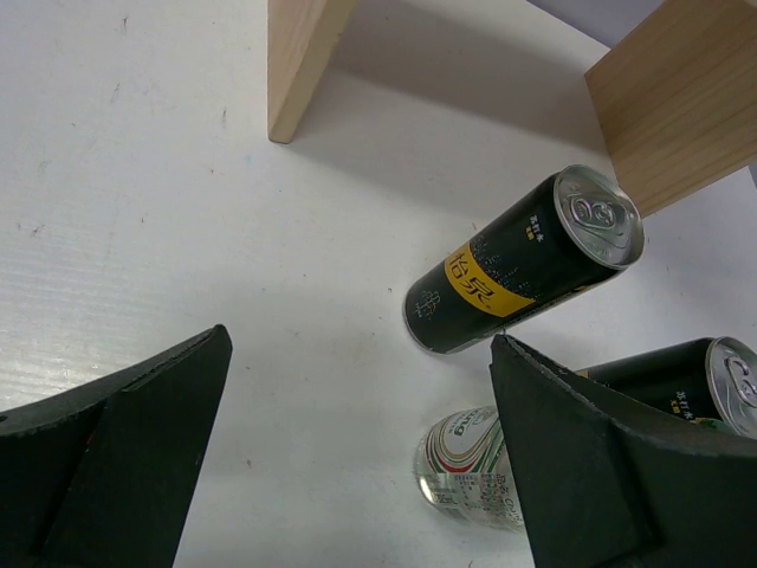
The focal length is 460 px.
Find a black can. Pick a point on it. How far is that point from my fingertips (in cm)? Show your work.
Where the fingertips would meet: pixel (358, 342), depth ≈ 14.9 cm
Black can: pixel (574, 233), depth ≈ 19.7 cm
Ahead = object depth − fingertip depth = 19.7 − 14.9 = 4.8 cm
Right of the fingertips ≈ 9.0 cm
Down from the fingertips ≈ -4.1 cm
Distance = √(ahead² + right² + down²) = √(4.8² + 9.0² + (-4.1)²) = 11.0 cm
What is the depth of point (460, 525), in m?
0.284
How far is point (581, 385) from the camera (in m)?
0.101
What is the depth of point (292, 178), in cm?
31.7
